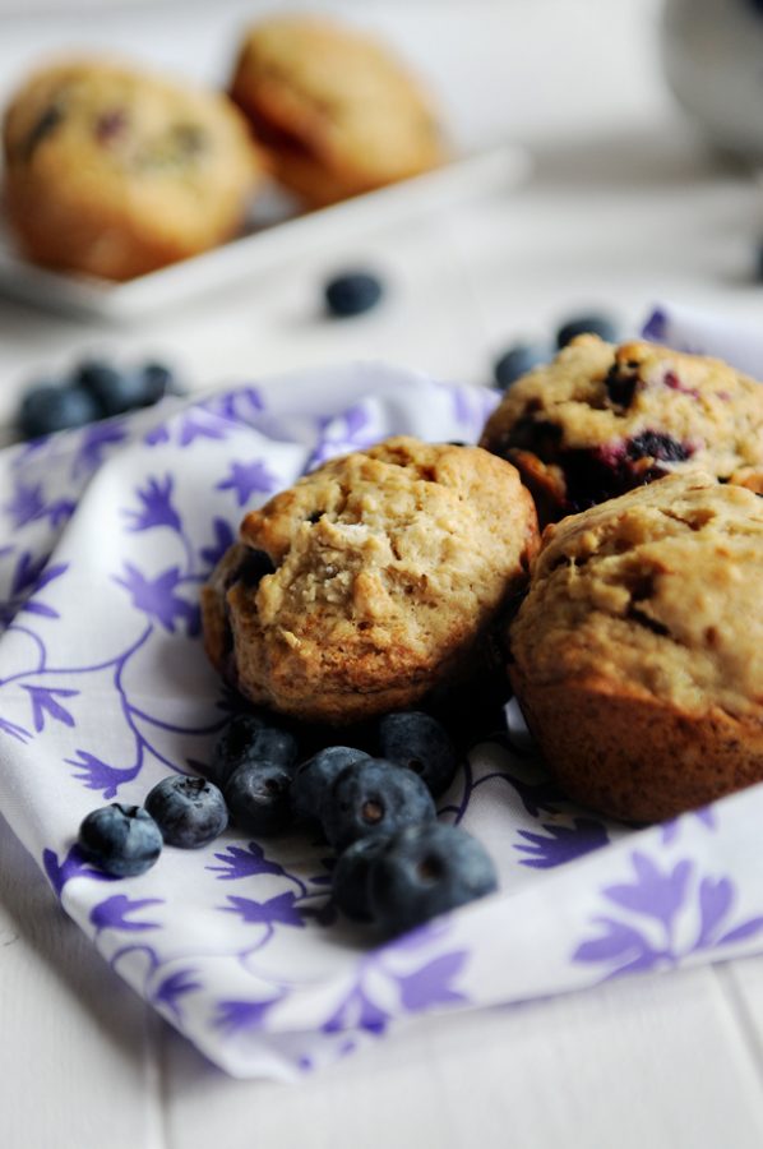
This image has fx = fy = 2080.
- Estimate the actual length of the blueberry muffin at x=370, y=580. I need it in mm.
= 60
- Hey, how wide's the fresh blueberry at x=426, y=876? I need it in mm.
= 19
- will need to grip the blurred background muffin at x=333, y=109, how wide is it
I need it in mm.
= 67
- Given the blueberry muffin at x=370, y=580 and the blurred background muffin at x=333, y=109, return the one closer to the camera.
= blueberry muffin
